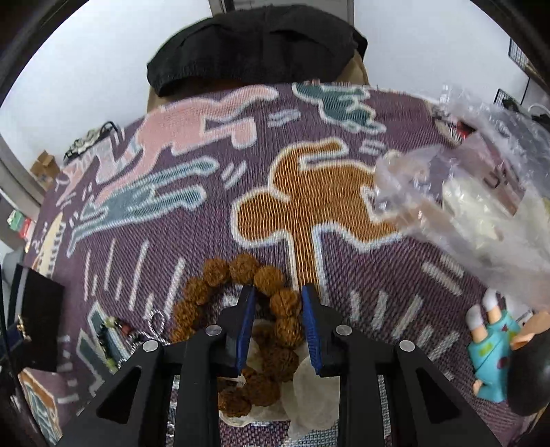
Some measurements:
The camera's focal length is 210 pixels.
**The spot at (406, 214) is it farther from camera than the spot at (187, 406)? Return a boolean.**
true

**Find the depth of the spot at (355, 124). (in cm)**
about 20.4 cm

**Is the distance from the camera to the spot at (121, 351) greater than the distance to the spot at (127, 102)? Return a boolean.**
false

**What is the depth value of the spot at (194, 338)? (in cm)**
about 7.1 cm

**Quick sanity check: the spot at (145, 217) more than 35 cm out from the camera? Return a boolean.**
false

